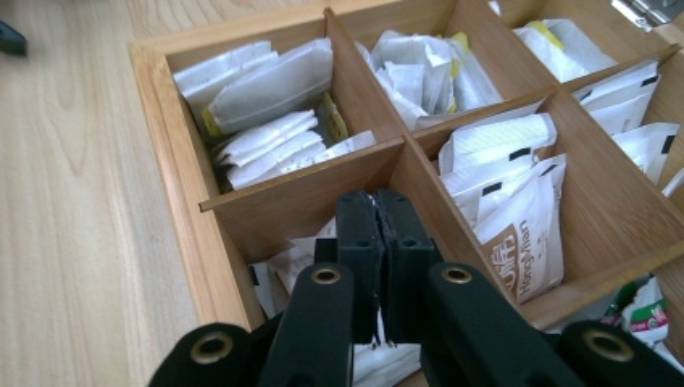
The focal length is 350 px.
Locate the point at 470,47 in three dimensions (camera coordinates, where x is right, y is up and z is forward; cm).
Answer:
(6.3, 7.2, 17.2)

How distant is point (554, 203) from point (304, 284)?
122mm

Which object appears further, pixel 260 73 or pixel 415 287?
pixel 260 73

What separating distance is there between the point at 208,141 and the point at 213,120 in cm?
1.3

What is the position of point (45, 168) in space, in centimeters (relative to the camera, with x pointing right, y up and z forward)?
(-16.0, 1.4, 18.9)

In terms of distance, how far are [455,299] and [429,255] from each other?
15 mm

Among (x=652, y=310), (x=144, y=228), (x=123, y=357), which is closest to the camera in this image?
(x=652, y=310)

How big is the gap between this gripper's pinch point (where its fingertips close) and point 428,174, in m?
0.024

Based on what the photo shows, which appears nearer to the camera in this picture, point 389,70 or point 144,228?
point 389,70

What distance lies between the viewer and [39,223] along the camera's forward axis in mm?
175

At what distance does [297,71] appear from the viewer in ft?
0.480

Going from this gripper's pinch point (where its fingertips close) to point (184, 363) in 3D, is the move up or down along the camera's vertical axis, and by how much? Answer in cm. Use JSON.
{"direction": "down", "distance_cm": 1.9}

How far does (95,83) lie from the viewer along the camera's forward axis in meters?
0.217

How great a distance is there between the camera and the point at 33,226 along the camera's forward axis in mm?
174

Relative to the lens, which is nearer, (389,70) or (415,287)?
(415,287)

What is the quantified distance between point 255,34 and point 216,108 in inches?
1.32

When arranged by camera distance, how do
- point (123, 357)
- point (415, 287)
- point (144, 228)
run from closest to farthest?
point (415, 287), point (123, 357), point (144, 228)

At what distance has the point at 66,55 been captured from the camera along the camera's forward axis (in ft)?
0.740

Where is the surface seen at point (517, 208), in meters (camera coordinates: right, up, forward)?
(0.065, -0.006, 0.129)

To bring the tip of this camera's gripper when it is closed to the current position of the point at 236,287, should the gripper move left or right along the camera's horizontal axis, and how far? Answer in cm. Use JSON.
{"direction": "left", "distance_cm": 3.8}

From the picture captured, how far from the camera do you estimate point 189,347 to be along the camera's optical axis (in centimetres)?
5.4

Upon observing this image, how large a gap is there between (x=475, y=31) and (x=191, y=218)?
0.152 meters

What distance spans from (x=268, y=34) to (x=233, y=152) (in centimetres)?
5.0

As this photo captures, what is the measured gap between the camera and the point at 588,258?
0.475ft

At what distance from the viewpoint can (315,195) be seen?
0.128m

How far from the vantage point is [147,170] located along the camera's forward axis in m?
0.193

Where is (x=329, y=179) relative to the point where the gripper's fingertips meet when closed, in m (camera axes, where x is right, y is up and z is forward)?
(-0.013, 0.011, 0.010)
